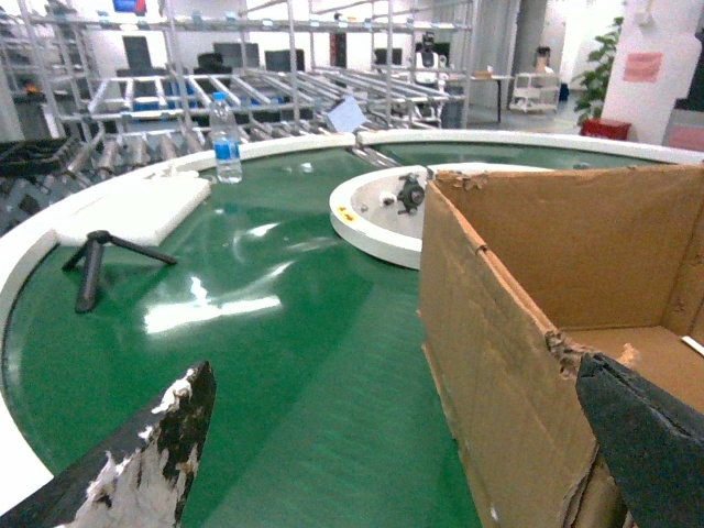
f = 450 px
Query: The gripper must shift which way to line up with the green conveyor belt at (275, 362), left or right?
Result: left
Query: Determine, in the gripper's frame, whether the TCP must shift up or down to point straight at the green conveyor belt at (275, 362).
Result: down
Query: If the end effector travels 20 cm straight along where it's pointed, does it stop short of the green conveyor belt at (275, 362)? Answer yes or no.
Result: yes
